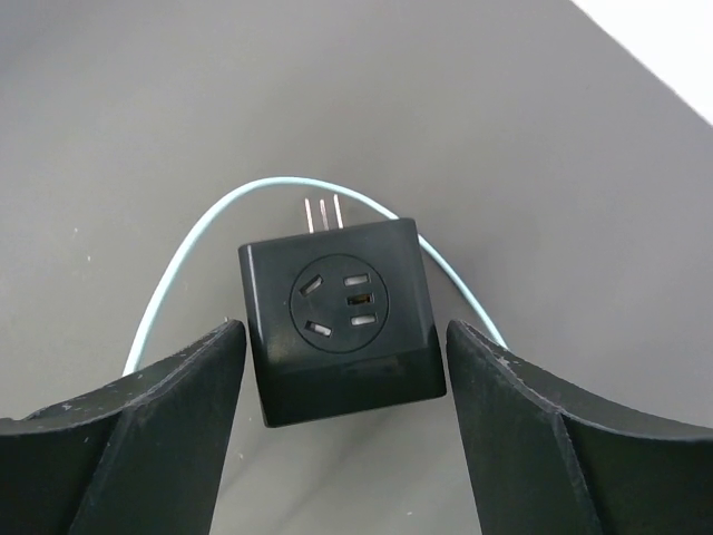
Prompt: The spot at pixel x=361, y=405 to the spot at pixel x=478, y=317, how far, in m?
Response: 0.086 meters

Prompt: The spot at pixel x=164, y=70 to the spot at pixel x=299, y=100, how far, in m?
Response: 0.067 meters

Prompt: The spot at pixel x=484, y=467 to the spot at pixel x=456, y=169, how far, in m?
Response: 0.139 meters

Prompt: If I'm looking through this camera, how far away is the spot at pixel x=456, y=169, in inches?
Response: 8.1 inches

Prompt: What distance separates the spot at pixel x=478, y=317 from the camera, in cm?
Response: 19.7 centimeters

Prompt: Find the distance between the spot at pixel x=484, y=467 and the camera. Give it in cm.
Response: 10.8 centimeters

